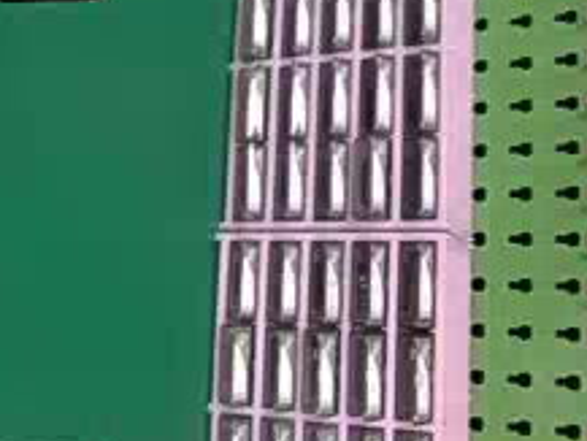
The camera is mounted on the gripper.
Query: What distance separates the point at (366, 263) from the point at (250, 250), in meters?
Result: 0.114m
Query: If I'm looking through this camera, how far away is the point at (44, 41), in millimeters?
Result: 414mm
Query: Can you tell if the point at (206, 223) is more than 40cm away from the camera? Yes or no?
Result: yes
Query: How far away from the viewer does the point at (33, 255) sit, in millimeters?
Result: 407mm
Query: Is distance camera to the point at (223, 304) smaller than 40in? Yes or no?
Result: yes
